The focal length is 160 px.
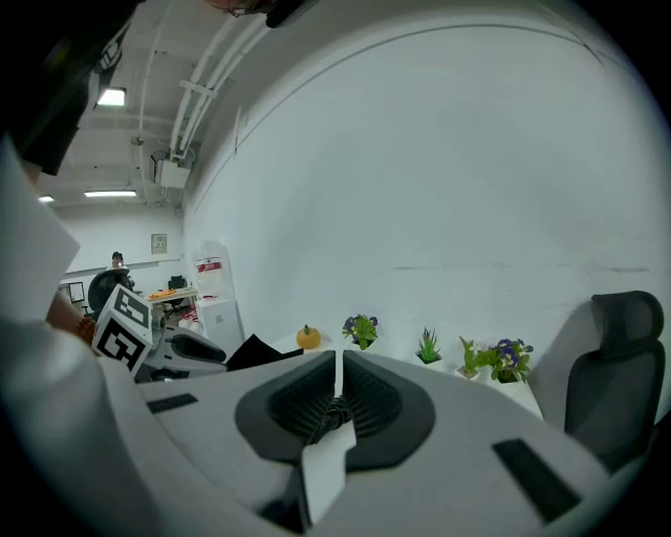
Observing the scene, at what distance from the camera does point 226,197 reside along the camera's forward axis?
118.6 cm

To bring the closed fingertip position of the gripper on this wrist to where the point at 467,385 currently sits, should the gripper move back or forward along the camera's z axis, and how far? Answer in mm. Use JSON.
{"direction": "back", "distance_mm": 60}

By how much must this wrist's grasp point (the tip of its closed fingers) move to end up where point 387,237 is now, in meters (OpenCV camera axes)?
(0.165, -0.158, 0.368)

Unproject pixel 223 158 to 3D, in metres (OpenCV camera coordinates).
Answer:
(-1.201, -1.195, 1.256)

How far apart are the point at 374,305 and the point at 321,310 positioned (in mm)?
243

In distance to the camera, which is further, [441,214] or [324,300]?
[324,300]

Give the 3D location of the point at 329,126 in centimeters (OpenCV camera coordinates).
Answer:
(-3.1, -63.4, 54.9)

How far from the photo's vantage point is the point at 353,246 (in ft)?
1.78

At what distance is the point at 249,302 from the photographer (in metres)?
1.05

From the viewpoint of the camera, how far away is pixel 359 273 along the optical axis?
54.1cm

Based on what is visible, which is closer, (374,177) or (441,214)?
(441,214)

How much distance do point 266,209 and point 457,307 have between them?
977 millimetres

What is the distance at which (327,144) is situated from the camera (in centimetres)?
56.4

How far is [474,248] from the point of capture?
339 millimetres

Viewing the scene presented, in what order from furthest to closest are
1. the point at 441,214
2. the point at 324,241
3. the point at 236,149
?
the point at 236,149
the point at 324,241
the point at 441,214

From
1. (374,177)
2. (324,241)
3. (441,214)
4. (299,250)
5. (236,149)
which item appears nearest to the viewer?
(441,214)

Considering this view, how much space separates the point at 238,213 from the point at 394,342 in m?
1.29

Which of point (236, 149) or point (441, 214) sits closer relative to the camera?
point (441, 214)

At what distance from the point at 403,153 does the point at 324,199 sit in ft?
1.08

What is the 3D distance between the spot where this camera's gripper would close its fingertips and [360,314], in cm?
46.5

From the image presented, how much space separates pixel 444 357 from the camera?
39.5 centimetres

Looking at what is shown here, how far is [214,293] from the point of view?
3.637ft

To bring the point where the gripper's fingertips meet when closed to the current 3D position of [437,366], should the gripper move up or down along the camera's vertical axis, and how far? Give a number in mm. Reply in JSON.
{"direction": "down", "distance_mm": 205}

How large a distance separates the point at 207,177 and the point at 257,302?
6.893 feet

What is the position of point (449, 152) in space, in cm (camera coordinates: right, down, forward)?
(32.6, -34.5, 33.7)

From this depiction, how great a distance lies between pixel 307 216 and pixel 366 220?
0.28 metres

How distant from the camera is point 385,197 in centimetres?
46.5
